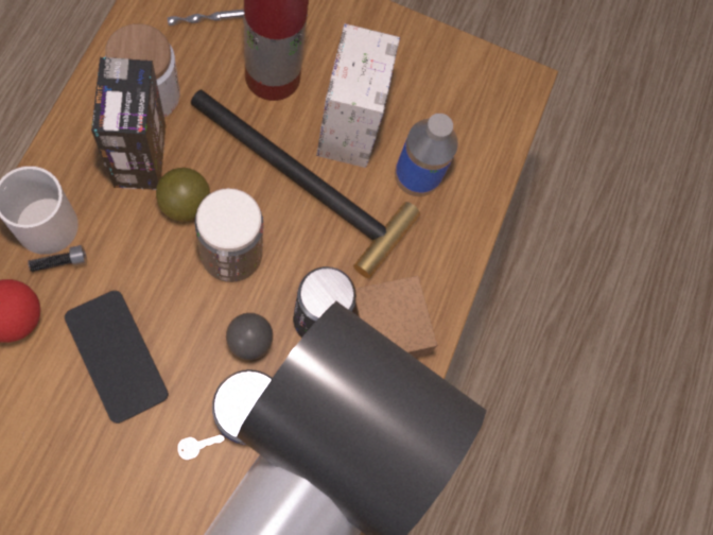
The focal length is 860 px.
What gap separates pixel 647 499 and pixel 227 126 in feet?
4.633

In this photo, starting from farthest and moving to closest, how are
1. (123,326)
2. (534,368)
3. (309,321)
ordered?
(534,368)
(123,326)
(309,321)

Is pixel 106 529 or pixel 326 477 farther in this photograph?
pixel 106 529

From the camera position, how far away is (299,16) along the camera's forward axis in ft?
3.230

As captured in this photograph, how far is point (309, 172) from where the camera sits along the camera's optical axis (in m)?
1.101

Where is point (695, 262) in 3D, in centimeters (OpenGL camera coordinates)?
(86.3, 1.2, -218.1)

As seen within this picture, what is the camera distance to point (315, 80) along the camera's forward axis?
116.9cm

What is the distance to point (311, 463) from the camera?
35.5cm

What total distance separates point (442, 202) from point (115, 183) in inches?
16.66

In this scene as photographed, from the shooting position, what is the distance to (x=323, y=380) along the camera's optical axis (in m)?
0.350

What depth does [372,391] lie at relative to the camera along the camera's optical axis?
1.153ft

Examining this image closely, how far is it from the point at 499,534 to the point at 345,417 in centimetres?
169.6

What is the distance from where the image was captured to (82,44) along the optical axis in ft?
7.098

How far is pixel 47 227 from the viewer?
0.981m

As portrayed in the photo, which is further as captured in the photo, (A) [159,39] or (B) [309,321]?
(A) [159,39]

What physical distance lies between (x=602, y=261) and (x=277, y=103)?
1252mm

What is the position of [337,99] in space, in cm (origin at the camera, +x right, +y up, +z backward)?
(-2.1, 19.4, -98.6)
